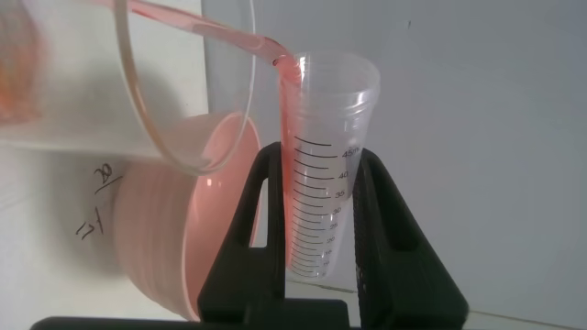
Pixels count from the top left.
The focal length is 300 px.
**Question:** Estimate the camera's range to the surface at (x=567, y=109). Measure in mm. Answer in JSON.
**Answer:** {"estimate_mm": 266}

**Question:** Estimate the camera's range to the surface at (x=321, y=22). Measure in mm. Answer in JSON.
**Answer:** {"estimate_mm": 271}

**Question:** Estimate the camera's range to the surface at (x=61, y=193). Measure in mm. Answer in JSON.
**Answer:** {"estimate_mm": 158}

